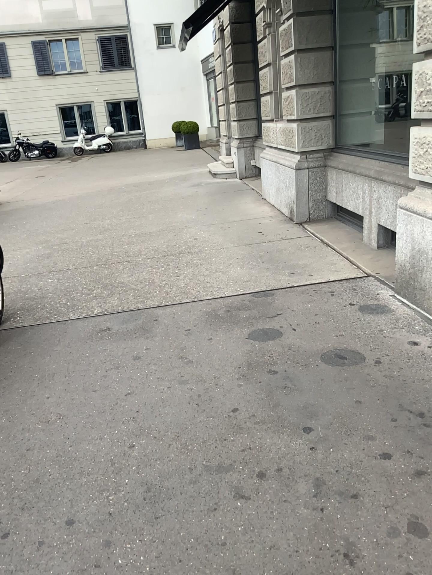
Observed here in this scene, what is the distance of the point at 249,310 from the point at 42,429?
147 cm

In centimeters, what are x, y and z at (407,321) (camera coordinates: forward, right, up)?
(259, 104, -22)

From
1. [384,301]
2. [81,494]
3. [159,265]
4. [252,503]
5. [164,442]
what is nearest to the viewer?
[252,503]

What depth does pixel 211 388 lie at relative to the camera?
2.10 metres

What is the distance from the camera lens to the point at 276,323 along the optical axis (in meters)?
2.75

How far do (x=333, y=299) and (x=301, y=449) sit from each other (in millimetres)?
1554

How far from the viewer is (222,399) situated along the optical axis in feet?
6.56

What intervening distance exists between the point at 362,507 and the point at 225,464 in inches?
17.7

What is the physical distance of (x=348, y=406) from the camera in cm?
184

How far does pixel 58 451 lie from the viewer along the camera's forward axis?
5.79 ft

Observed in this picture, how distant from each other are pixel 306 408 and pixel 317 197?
136 inches

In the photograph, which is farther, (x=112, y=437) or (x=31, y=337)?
(x=31, y=337)

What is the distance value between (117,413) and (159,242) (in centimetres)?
313

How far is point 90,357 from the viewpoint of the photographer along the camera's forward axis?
258 centimetres

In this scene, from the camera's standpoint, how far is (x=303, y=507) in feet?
4.53

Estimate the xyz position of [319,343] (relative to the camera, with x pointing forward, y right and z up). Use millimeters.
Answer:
(2428, 530, -317)

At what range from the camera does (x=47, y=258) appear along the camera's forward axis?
16.0 ft

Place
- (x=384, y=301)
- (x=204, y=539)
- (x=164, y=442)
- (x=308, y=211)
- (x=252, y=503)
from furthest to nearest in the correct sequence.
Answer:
(x=308, y=211)
(x=384, y=301)
(x=164, y=442)
(x=252, y=503)
(x=204, y=539)

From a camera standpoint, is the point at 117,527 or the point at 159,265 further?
the point at 159,265

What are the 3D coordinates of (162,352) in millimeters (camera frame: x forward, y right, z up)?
(2539, -281, -379)

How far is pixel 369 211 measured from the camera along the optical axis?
13.1 feet

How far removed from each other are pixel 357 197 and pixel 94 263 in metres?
2.50

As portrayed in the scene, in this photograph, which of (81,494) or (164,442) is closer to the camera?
(81,494)
